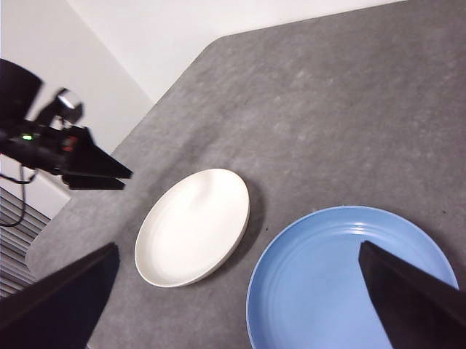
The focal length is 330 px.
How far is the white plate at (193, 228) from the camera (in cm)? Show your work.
True size ≈ 19.4 cm
Edge pixels: (143, 278), (242, 179)
Apparent size = √((242 - 143)² + (278 - 179)²) = 140 px
Distance = focal length · true size / apparent size = 330 · 19.4 / 140 = 45.7 cm
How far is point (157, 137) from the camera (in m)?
0.762
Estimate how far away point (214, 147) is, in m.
0.622
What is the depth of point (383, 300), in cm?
10.5
